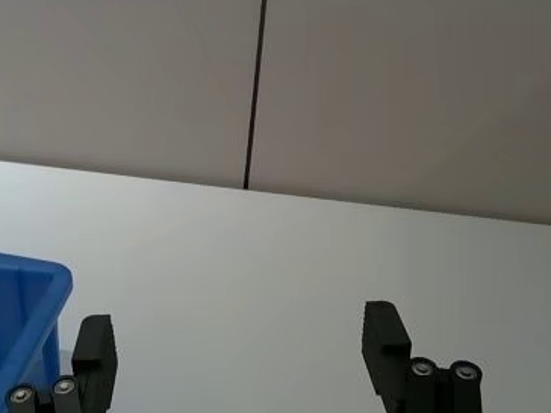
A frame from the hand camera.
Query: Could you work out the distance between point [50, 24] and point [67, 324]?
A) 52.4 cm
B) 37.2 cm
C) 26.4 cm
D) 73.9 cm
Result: C
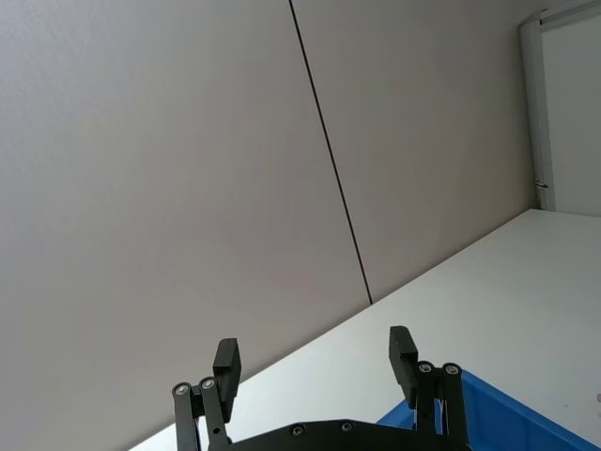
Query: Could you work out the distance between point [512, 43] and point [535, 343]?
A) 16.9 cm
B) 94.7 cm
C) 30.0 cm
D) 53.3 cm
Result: D
